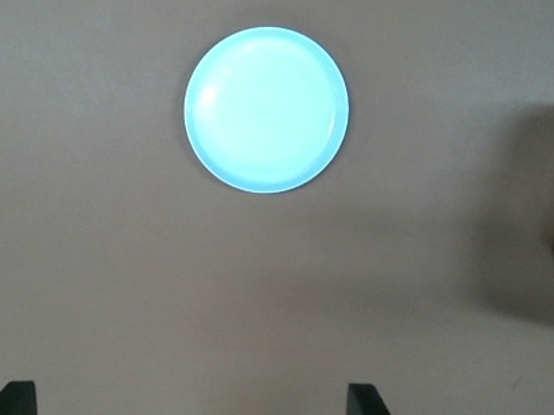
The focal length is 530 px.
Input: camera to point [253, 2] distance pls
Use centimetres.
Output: Its depth is about 60.0 centimetres.
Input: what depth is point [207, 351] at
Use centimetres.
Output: I'd say 65.3 centimetres.
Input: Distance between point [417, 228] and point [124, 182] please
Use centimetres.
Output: It's about 35.5 centimetres.
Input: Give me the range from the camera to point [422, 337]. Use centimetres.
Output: Roughly 66.7 centimetres from the viewpoint.
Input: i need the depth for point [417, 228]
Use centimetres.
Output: Approximately 64.8 centimetres.
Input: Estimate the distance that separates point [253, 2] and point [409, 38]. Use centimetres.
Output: Best guess: 18.2 centimetres.
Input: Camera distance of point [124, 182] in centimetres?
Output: That's 61.8 centimetres.
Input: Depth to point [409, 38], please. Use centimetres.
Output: I'd estimate 61.6 centimetres.
